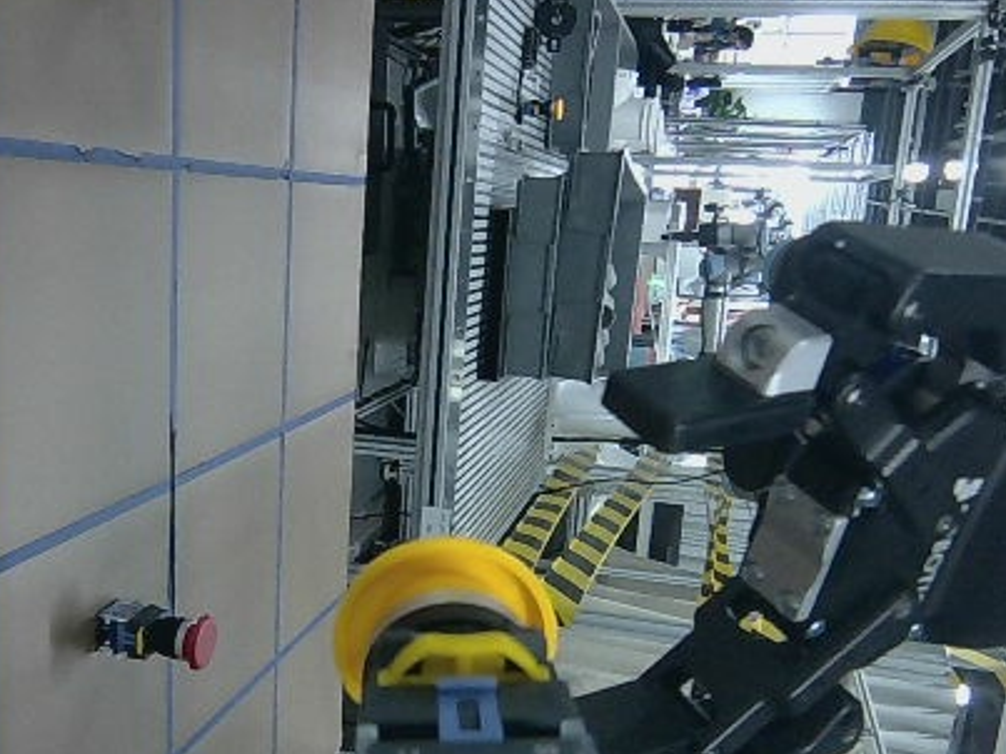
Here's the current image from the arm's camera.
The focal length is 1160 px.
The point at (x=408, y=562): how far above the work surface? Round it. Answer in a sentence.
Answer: Its height is 14 inches.
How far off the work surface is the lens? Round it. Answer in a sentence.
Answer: It's 15 inches up.
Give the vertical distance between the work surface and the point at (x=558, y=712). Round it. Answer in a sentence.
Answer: It's 15 inches up.
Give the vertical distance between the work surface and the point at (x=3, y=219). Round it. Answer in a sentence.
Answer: It's 0 inches up.
